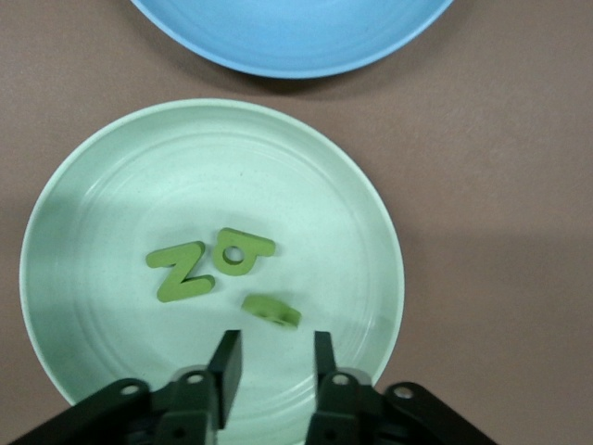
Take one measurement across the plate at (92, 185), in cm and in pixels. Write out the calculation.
Physical span ≈ 19.2 cm
Edge pixels: (31, 217), (401, 319)
Span in the image = √((401 - 31)² + (319 - 217)²) = 384 px
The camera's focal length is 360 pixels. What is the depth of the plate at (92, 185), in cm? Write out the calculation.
Depth = focal length × physical span / span in the image = 360 × 19.2 / 384 = 18.0 cm
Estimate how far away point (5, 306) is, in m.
0.207
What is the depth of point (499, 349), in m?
0.218
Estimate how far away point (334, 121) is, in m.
0.196
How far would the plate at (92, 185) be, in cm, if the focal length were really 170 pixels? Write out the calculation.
Depth = focal length × physical span / span in the image = 170 × 19.2 / 384 = 8.5 cm
